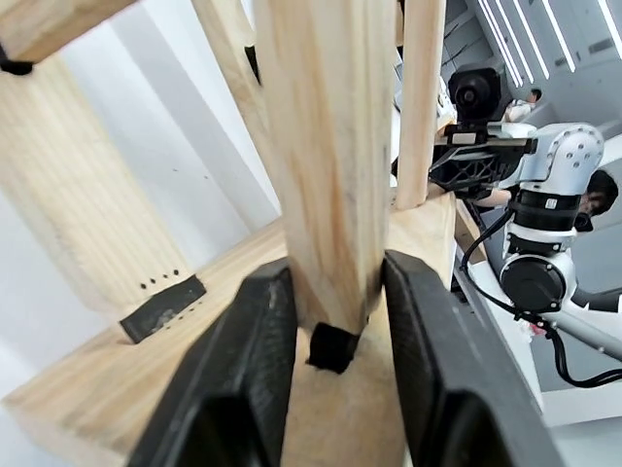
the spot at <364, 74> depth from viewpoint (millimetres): 65
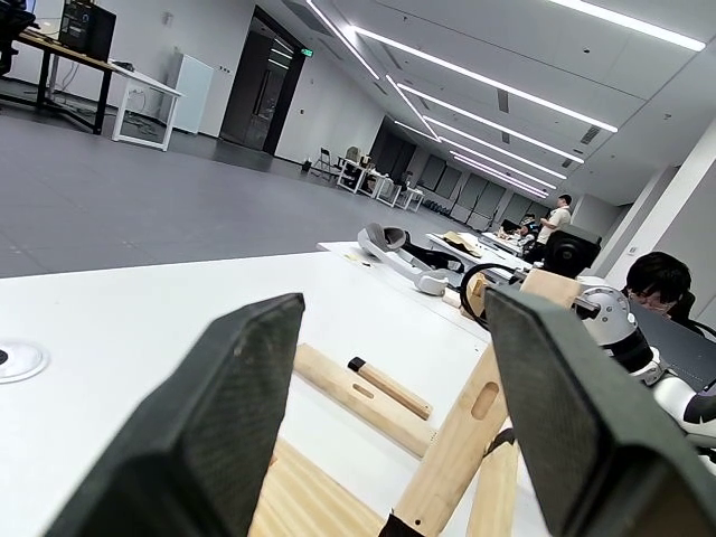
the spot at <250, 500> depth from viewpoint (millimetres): 67
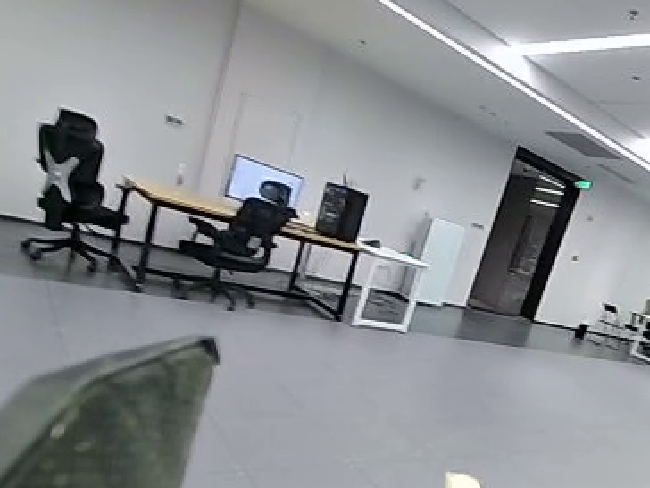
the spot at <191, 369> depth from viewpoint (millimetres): 92
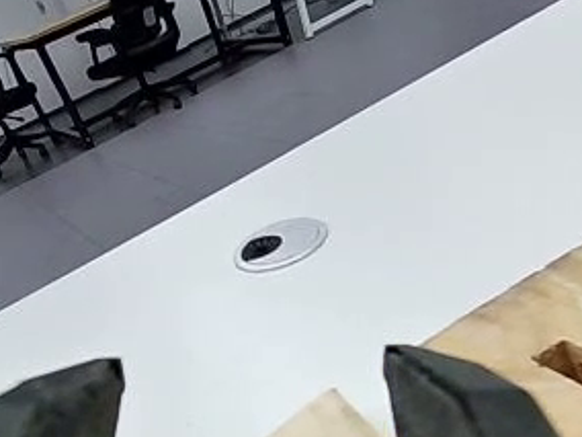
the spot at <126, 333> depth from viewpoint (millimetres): 346
